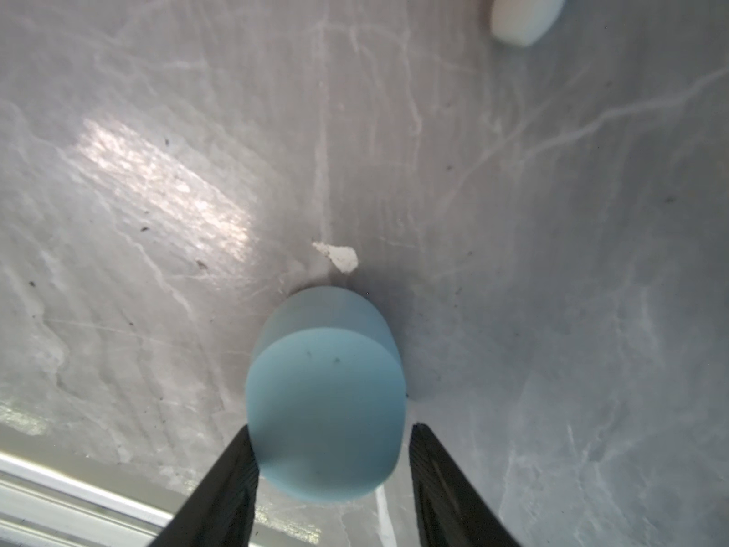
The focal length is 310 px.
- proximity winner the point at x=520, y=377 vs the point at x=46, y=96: the point at x=46, y=96
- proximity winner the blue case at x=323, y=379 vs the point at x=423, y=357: the blue case at x=323, y=379
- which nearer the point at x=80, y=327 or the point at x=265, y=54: the point at x=265, y=54
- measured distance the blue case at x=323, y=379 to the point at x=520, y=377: 8 centimeters
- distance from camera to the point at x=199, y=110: 7 centimeters
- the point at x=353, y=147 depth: 7 centimeters
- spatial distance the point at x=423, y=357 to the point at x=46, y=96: 12 centimeters
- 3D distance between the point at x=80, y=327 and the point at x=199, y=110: 7 centimeters
